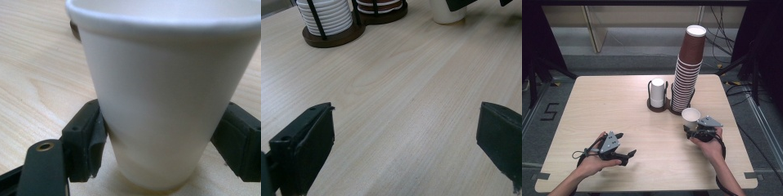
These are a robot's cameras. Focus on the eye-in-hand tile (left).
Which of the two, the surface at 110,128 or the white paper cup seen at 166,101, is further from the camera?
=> Looks like the surface at 110,128.
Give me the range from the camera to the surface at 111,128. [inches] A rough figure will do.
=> Roughly 3 in from the viewpoint.
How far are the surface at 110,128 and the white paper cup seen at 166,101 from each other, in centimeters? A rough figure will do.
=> Roughly 3 cm.
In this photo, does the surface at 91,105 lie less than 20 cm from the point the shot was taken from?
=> Yes.
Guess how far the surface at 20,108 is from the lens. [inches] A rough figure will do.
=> Its depth is about 6 in.
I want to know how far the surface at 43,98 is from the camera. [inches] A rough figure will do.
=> Roughly 7 in from the viewpoint.
